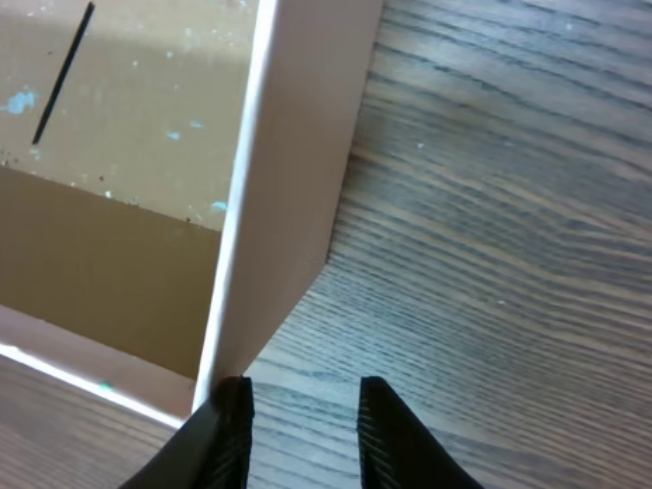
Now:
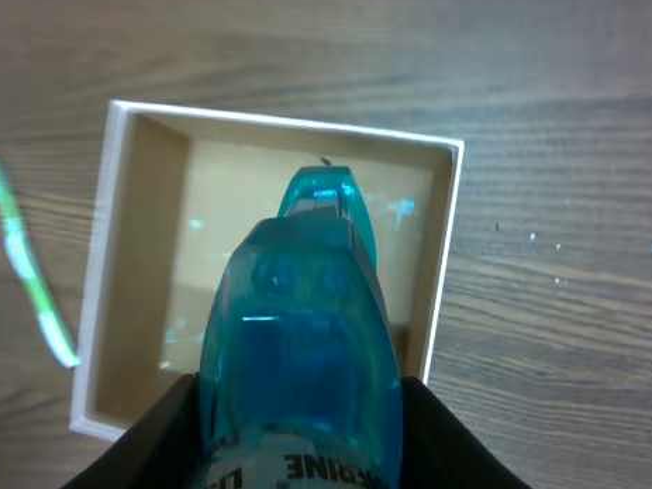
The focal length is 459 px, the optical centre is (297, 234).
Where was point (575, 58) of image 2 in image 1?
out of view
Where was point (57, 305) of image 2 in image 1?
out of view
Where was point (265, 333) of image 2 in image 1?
moved
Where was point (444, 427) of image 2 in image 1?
on the gripper
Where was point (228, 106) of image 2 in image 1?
out of view
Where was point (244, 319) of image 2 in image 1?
moved
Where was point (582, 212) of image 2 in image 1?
out of view
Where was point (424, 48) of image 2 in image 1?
out of view
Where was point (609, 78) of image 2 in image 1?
out of view
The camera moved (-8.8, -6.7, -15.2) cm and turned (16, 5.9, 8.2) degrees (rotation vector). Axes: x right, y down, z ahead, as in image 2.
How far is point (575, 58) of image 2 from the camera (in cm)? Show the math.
Match in image 1: out of view, so can't triangulate
Depth by eye ≈ 30.4 cm
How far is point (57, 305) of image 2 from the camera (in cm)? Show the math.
Match in image 1: out of view, so can't triangulate
Depth by eye ≈ 37.4 cm
